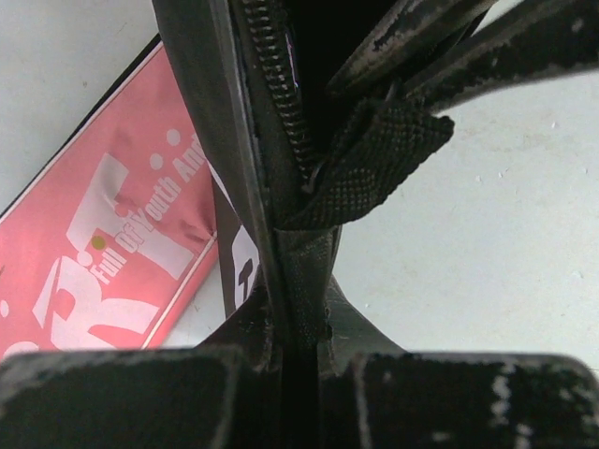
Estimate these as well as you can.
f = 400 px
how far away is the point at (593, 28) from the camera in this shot Approximately 4.8 centimeters.
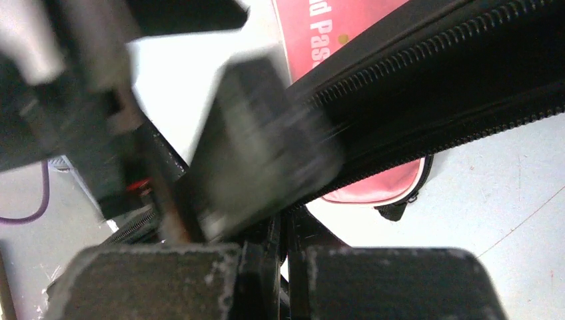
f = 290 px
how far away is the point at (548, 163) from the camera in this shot Approximately 21.5 centimeters.
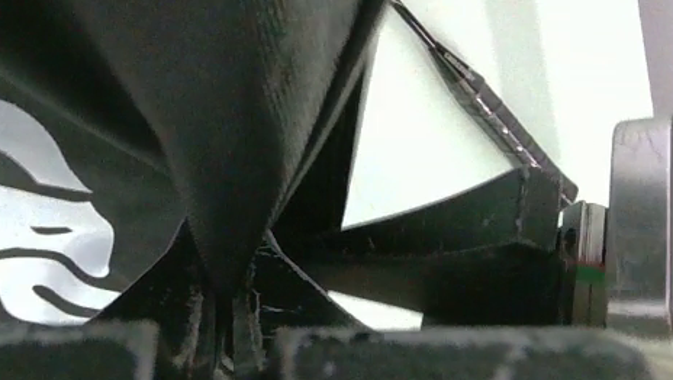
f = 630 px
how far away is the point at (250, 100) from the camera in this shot Approximately 9.5 centimeters.
